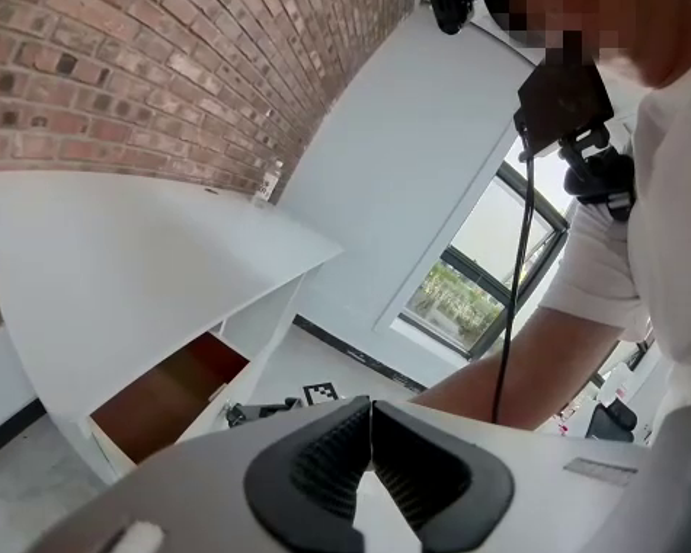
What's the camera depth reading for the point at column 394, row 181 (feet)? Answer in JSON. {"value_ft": 4.5}
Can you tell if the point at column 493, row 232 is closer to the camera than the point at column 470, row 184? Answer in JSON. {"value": false}
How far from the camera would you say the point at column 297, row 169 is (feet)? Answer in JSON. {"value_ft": 4.8}
